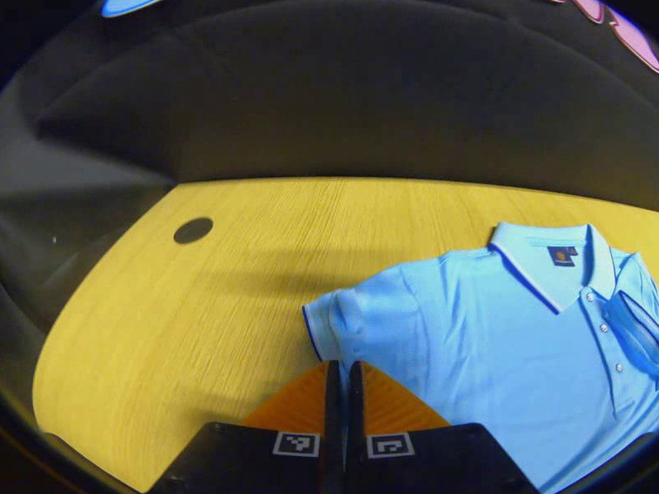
Guess how far the worktop located at (191, 315) is from the lens. Use millimetres. A rough figure will do. Answer: 194
What distance is the surface at (550, 160) from the camera at? Use millimetres. A rough figure will do. Answer: 236
How far back from the lens is the surface at (402, 124)? Use millimetres. A rough figure will do. Answer: 249
distance camera the surface at (259, 285)
Use millimetres. A rough figure will do. Answer: 215
Which object lies further away from the lens, the surface at (302, 413) or the surface at (228, 141)? Answer: surface at (228, 141)
How long would a straight line from the surface at (312, 414) to the worktop located at (191, 315) be? Use millimetres. A rough figure will do. Answer: 154
I need to know which of the surface at (312, 414) and the surface at (406, 299) is farther from the camera. Answer: surface at (406, 299)
